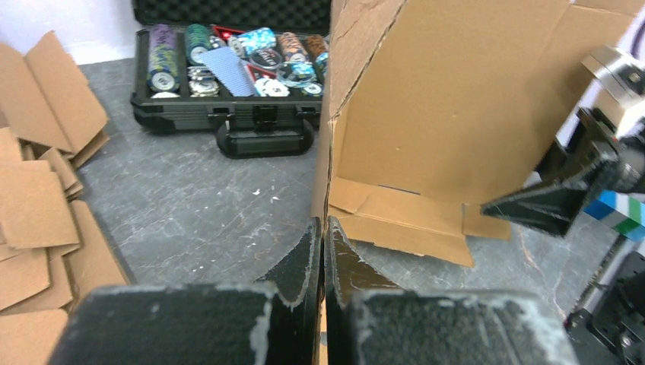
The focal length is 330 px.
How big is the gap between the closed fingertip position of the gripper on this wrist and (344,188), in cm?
28.3

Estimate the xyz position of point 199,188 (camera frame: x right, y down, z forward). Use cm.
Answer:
(-15.9, 0.7, 40.7)

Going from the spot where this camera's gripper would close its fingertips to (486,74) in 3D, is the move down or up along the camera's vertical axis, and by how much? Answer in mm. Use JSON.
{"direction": "up", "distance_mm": 128}

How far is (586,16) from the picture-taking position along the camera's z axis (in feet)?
0.92

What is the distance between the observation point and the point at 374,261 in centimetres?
39.6

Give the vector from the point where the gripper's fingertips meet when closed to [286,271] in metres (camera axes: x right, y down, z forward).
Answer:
(-0.009, 0.004, -0.064)

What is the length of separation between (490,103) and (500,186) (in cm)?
13.1

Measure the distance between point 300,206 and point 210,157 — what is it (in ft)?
0.46

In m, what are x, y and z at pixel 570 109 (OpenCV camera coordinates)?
(0.253, -0.077, 0.340)

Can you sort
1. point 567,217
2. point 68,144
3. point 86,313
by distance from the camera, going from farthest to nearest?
point 68,144
point 567,217
point 86,313

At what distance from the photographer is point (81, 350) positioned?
1.14 inches

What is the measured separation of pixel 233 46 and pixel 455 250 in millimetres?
445

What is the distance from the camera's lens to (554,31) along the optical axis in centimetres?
28.9

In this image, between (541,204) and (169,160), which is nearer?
(541,204)

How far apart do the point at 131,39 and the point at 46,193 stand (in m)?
0.36

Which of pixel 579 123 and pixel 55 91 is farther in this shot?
pixel 55 91

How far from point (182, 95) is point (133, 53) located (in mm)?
205

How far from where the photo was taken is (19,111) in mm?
343

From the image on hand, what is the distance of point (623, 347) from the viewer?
38.3 cm

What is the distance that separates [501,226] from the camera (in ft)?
1.44

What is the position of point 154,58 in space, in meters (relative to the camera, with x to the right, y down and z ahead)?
(-0.237, -0.171, 0.446)

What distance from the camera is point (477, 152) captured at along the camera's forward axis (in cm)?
39.4

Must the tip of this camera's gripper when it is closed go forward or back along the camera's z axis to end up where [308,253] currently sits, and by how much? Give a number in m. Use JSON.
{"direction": "back", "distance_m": 0.051}

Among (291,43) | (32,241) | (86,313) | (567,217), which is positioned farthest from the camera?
(291,43)

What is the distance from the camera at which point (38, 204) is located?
289 mm

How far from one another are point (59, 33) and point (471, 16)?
1.854ft

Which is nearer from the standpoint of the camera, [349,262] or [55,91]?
[349,262]
